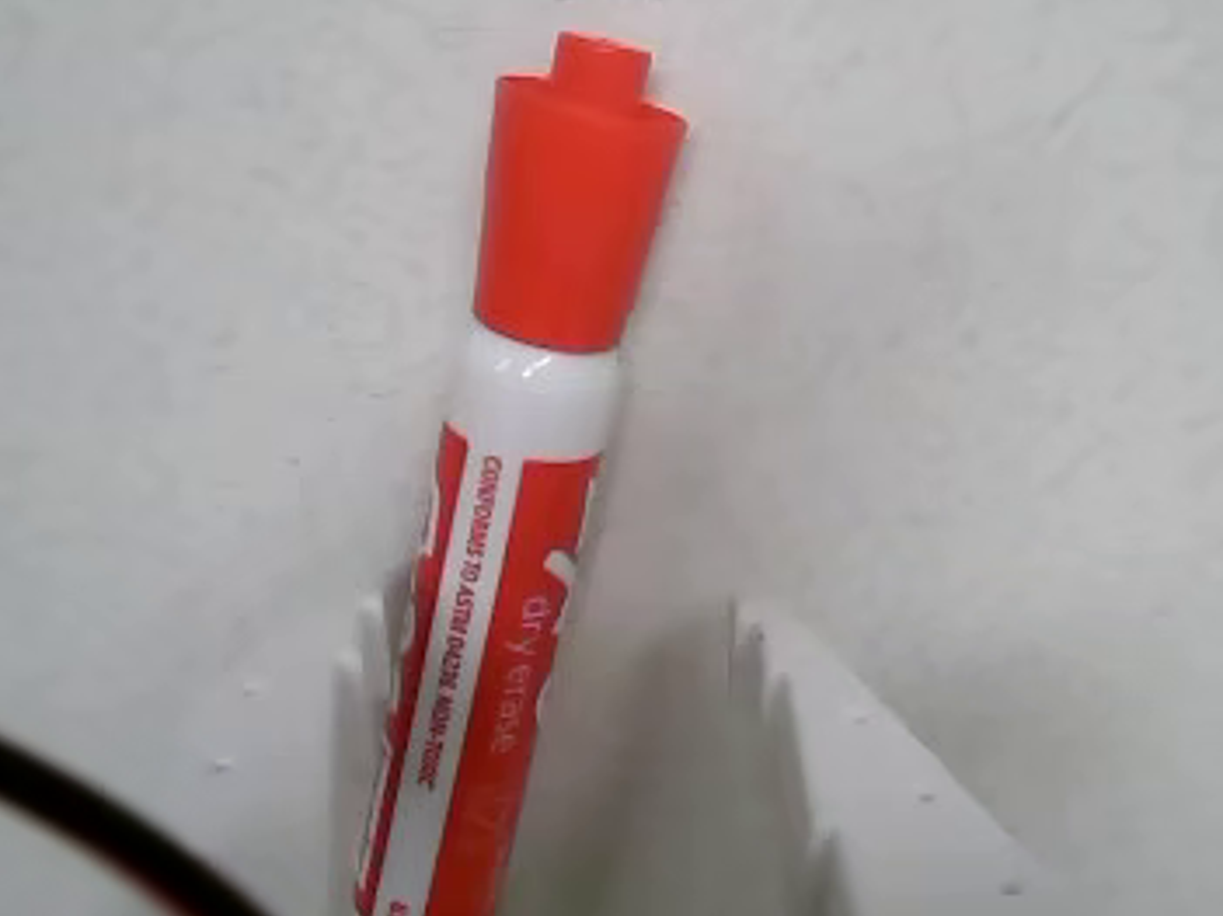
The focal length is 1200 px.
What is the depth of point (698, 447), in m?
0.127
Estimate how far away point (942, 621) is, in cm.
13.4
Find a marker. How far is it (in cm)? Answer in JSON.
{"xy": [580, 137], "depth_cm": 10.5}
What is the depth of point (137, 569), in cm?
13.3
